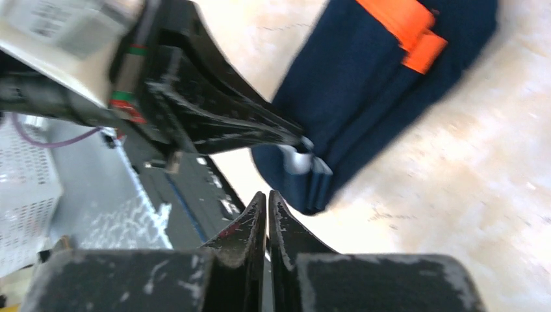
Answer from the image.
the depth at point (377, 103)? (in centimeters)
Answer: 18.3 centimeters
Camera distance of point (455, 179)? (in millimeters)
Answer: 168 millimeters
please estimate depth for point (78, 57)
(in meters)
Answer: 0.102 meters
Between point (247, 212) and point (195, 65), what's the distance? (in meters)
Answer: 0.087 meters
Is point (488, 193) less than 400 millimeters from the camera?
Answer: yes
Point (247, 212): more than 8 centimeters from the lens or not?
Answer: yes
